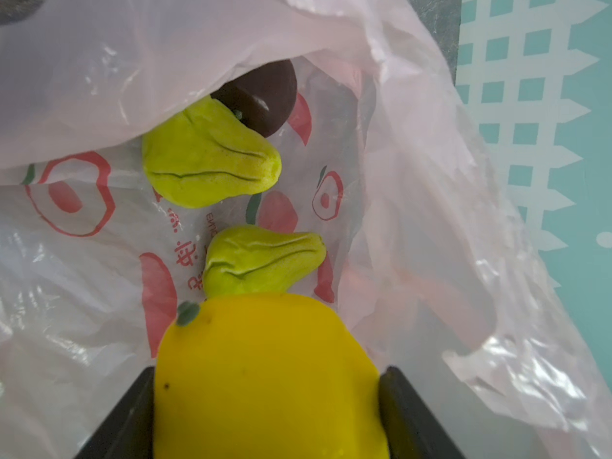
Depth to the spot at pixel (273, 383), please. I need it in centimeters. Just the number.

7.6

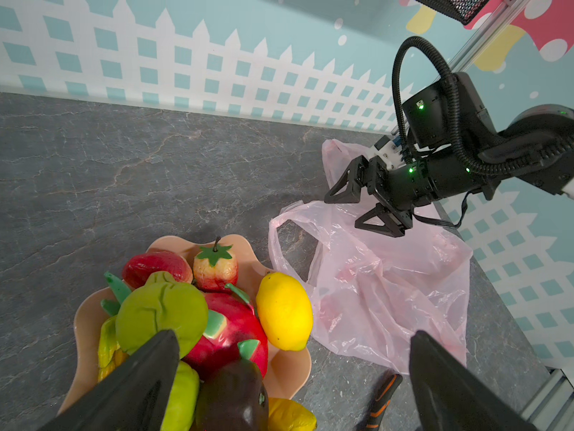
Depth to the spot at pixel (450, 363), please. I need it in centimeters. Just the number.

7.4

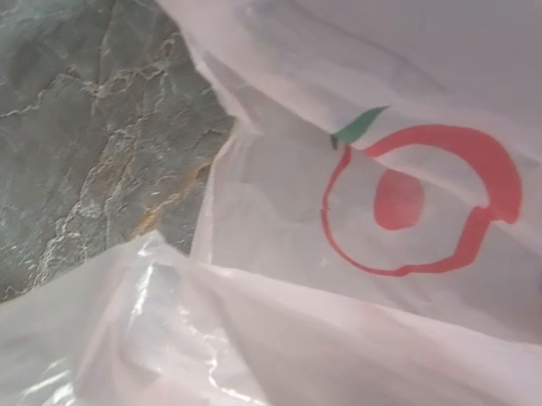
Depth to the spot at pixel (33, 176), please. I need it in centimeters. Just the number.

17.3

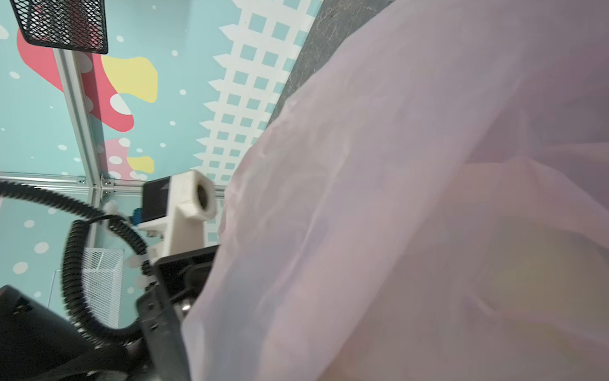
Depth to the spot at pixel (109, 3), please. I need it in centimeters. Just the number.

46.5

